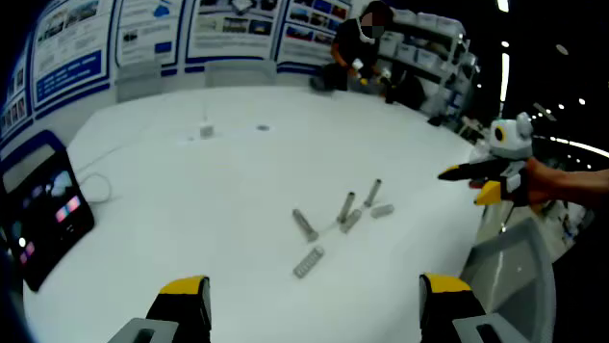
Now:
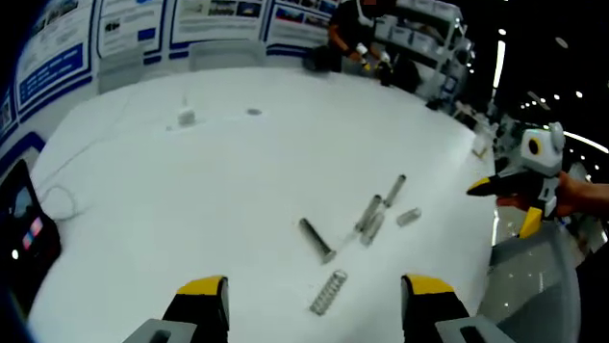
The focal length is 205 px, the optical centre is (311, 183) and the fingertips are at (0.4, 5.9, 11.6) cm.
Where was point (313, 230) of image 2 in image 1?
[303, 217]
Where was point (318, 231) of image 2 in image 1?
[306, 218]
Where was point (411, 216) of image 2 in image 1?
[385, 210]
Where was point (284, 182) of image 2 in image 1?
[284, 183]
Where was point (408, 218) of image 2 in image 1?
[382, 211]
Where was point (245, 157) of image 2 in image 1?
[255, 164]
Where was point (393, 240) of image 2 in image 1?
[368, 230]
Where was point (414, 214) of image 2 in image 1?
[388, 209]
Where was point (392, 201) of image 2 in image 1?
[372, 201]
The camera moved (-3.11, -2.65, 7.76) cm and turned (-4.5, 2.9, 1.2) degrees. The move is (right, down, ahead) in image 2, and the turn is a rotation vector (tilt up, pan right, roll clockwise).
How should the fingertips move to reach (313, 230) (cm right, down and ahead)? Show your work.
Match in image 1: (303, 217)
Lens distortion: small
With the camera's turn undone = (303, 217) rotated by (4.5, -2.9, -1.2) degrees = (293, 201)
Parallax in y = 201 - 230 = -29 px
Pixels from centre = 201 - 183 = 18 px
Depth = (focal length * move down - pixels from centre * move ahead) / parallax = (205 * (-2.65) - 18 * 7.76) / (-29) = (-543.25 - 139.68) / (-29) = -682.93 / (-29) = 23.5 cm
Right of the camera: about 0.2 cm
Down from the camera: about 5.6 cm
Offset = (right, down, depth) - fingertips = (0.2, 5.6, 23.5) - (0.4, 5.9, 11.6) = (-0.2, -0.3, 11.9) cm
If I closed now, would that point be between the fingertips? no
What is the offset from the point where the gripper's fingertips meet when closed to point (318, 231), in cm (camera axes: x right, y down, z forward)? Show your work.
Match in image 1: (306, 218)
Lens distortion: small
With the camera's turn undone = (306, 218) rotated by (4.5, -2.9, -1.2) degrees = (296, 202)
Parallax in y = 202 - 231 = -29 px
Pixels from centre = 202 - 183 = 19 px
Depth = (focal length * move down - pixels from centre * move ahead) / parallax = (205 * (-2.65) - 19 * 7.76) / (-29) = (-543.25 - 147.44) / (-29) = -690.69 / (-29) = 23.8 cm
Right of the camera: about 0.9 cm
Down from the camera: about 5.7 cm
Offset = (right, down, depth) - fingertips = (0.9, 5.7, 23.8) - (0.4, 5.9, 11.6) = (0.5, -0.2, 12.2) cm
If I closed now, would that point be between the fingertips? no
